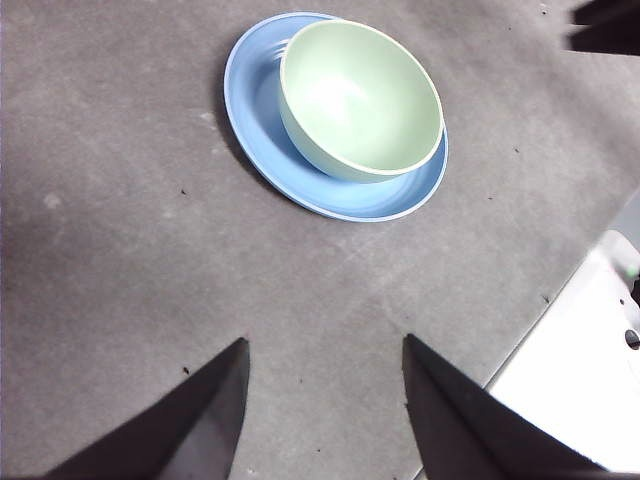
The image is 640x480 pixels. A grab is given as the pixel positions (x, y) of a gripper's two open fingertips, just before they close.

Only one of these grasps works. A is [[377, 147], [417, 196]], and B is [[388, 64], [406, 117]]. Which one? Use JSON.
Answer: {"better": "A", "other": "finger_hits_object"}

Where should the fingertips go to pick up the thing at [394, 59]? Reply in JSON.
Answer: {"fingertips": [[279, 35], [316, 82]]}

